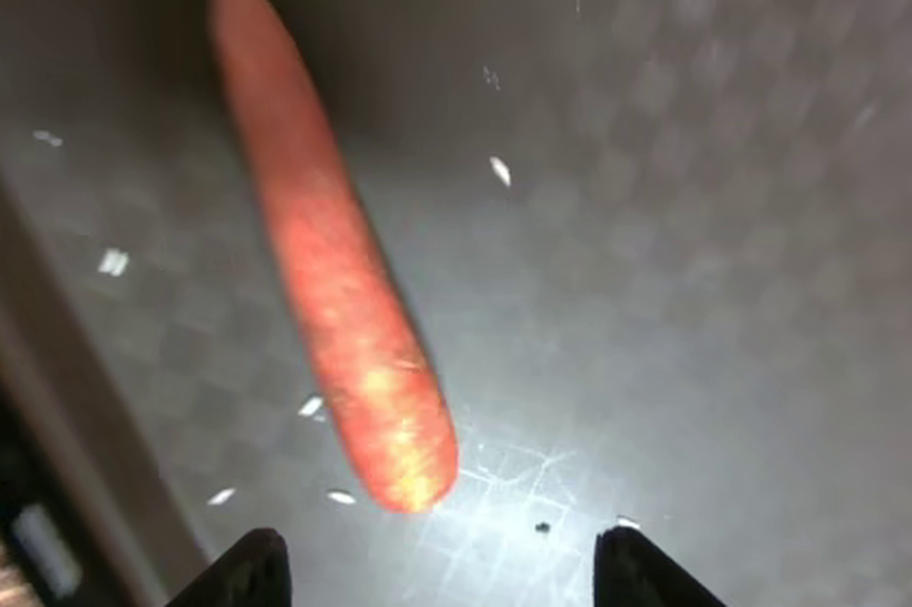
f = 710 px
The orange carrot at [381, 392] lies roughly 3.0 in from the fingertips.
